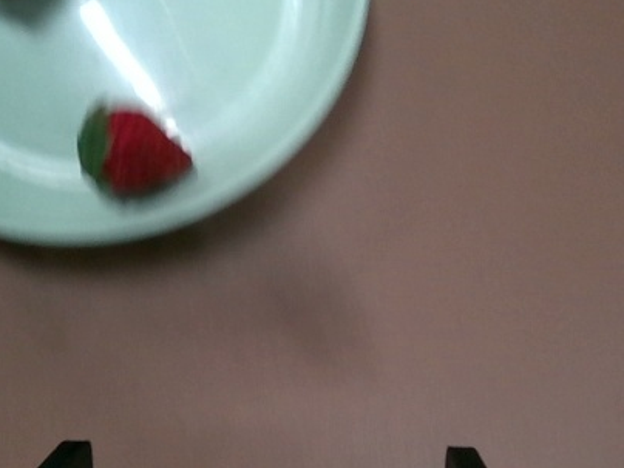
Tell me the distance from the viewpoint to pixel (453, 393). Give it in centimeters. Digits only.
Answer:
21.8
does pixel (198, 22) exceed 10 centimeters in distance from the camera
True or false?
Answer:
True.
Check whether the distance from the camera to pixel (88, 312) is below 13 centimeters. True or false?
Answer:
False.
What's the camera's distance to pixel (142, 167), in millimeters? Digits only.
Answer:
195
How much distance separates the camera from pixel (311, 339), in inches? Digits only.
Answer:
8.5
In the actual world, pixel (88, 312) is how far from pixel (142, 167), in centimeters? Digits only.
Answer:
5.8
